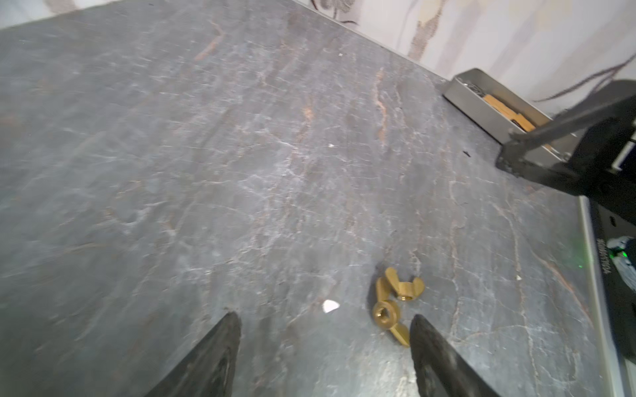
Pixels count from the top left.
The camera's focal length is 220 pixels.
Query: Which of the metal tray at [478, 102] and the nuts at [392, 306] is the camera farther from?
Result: metal tray
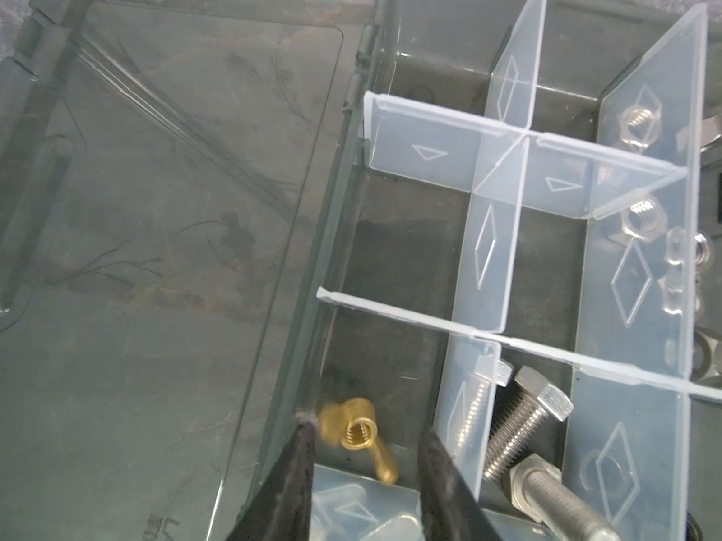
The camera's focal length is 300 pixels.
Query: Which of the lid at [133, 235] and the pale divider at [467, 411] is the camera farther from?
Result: lid
